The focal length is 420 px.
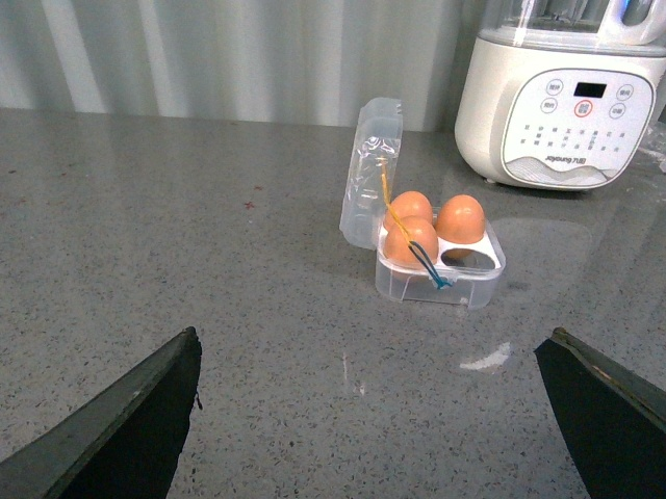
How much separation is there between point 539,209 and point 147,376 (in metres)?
0.505

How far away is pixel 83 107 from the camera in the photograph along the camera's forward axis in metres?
0.754

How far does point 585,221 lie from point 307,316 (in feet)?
1.171

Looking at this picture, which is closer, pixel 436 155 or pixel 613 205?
pixel 613 205

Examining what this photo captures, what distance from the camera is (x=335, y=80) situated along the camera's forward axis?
0.715 m

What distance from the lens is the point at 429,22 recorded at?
0.662 m

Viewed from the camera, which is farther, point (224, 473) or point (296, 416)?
point (296, 416)

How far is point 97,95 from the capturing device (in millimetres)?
740

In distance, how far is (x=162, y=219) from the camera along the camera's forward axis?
0.427 metres

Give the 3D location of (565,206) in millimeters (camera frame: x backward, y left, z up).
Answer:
(-503, -284, 60)

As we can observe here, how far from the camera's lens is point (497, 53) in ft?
1.561

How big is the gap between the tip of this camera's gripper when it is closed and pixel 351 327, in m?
0.203

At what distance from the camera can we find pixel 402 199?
35.6cm

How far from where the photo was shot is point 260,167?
0.564 m

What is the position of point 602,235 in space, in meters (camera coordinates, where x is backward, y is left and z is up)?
(-0.447, -0.292, 0.022)

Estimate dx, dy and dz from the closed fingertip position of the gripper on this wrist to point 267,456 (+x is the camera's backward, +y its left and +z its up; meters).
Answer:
(-0.116, 0.043, -0.084)

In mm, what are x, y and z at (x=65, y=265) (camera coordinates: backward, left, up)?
(-351, 228, -8)

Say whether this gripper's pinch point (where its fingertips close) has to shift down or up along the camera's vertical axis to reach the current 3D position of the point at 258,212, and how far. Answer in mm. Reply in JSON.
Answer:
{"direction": "up", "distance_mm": 68}

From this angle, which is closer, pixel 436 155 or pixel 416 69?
pixel 436 155

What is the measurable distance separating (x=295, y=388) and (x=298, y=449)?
4.1cm

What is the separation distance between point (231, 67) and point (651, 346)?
696 mm

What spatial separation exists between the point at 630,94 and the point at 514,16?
164 mm

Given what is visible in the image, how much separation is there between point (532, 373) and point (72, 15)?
82.9 cm

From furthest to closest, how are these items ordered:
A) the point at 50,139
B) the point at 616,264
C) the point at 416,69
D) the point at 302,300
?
the point at 416,69, the point at 50,139, the point at 616,264, the point at 302,300

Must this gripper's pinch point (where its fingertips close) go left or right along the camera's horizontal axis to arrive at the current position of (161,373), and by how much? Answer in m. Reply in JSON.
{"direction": "left", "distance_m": 0.042}

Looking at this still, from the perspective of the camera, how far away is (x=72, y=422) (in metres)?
0.068

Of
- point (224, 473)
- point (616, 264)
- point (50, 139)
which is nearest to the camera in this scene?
point (224, 473)
